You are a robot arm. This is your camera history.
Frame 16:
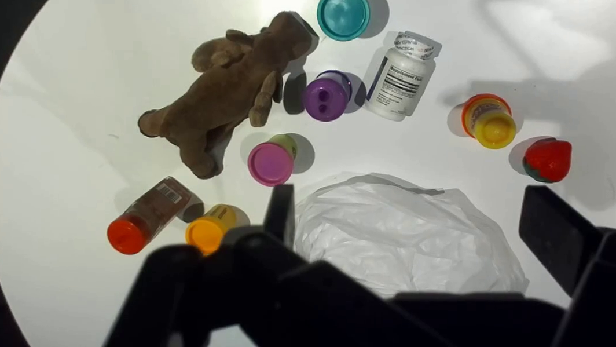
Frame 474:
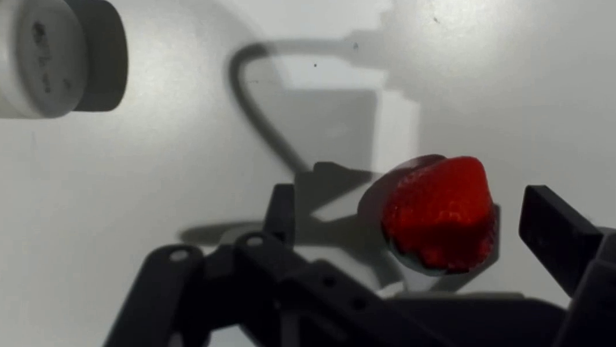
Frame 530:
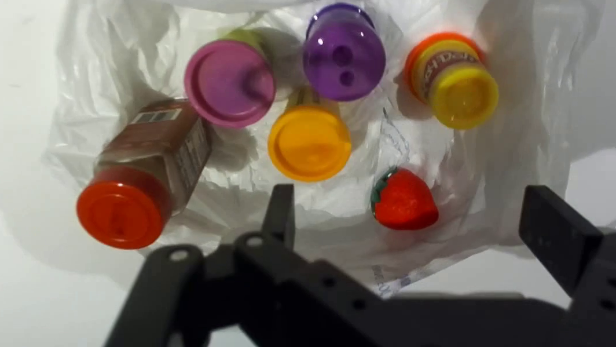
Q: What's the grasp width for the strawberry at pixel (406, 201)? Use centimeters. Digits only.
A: 4
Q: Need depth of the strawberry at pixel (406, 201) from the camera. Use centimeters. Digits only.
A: 30
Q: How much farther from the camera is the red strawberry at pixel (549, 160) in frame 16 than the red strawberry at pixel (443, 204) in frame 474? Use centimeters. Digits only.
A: 27
